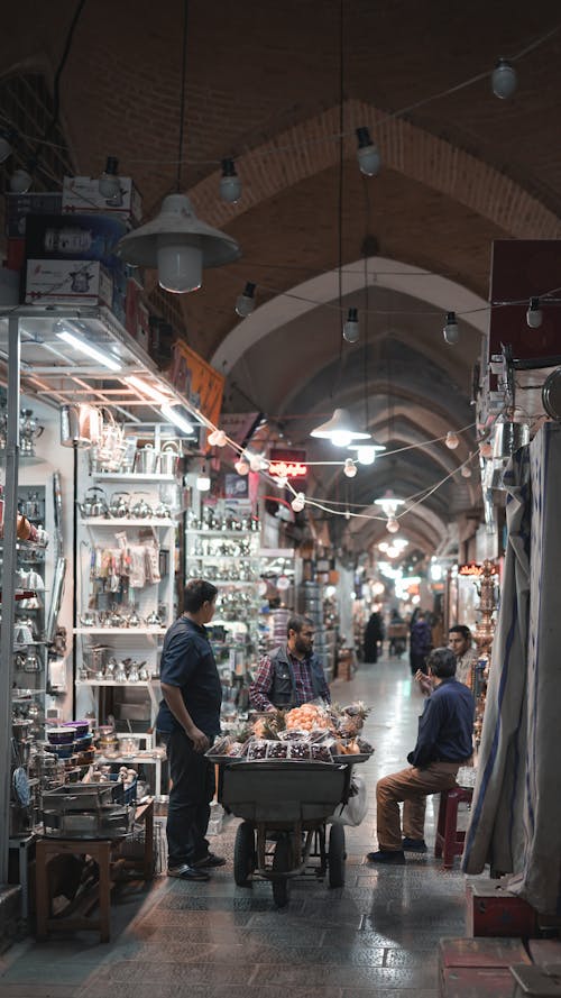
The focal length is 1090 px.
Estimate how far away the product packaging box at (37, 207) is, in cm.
550.0
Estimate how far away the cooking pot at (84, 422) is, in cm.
729.7
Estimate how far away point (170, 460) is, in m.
7.988
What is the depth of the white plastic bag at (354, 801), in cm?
637.1
